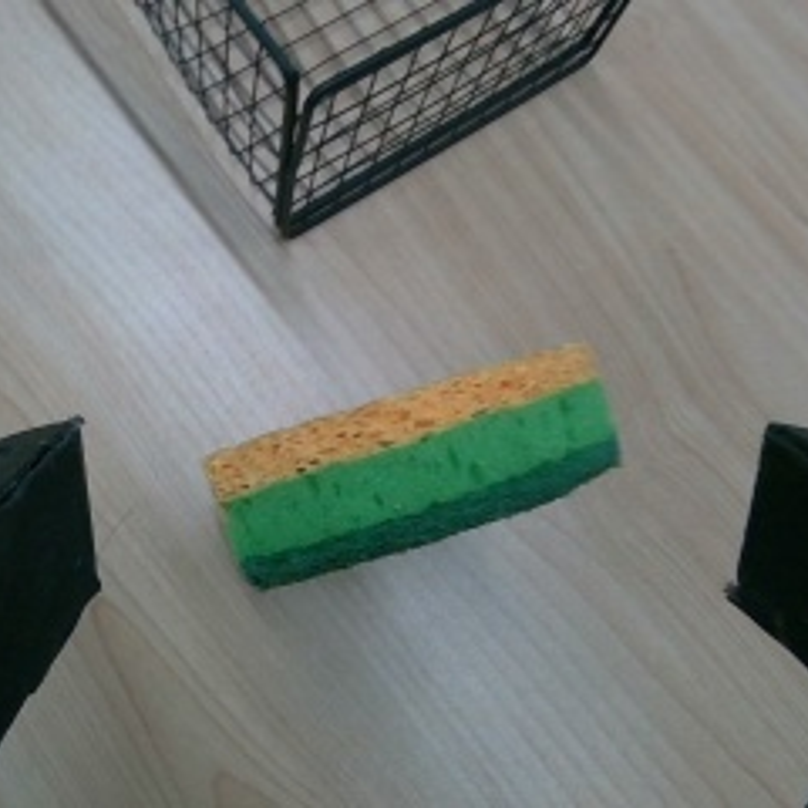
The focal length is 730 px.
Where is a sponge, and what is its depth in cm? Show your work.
Location: (361, 483)
Opposite edges: (226, 525), (606, 408)
Size in pixels = √((606 - 226)² + (525 - 408)²) = 398 px
Actual size ≈ 7.4 cm
Distance from the camera = focal length · actual size / size in pixels = 730 · 7.4 / 398 = 13.6 cm
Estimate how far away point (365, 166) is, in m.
0.251
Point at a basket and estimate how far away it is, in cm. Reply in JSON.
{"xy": [341, 85], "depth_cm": 17.0}
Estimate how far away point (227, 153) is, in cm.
24.5
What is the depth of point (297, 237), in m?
0.241
